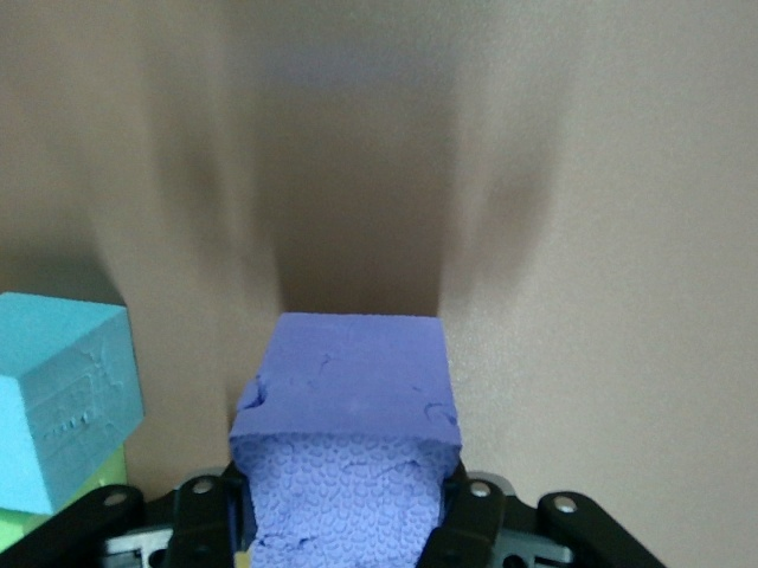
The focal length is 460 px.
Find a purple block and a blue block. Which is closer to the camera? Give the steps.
Purple block: pixel (345, 383), depth ≈ 13.4 cm
Blue block: pixel (59, 392), depth ≈ 16.8 cm
Compare the depths: 13.4 < 16.8
Closer to the camera: purple block
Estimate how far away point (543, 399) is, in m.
0.195
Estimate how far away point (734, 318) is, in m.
0.173
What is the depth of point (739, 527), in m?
0.208
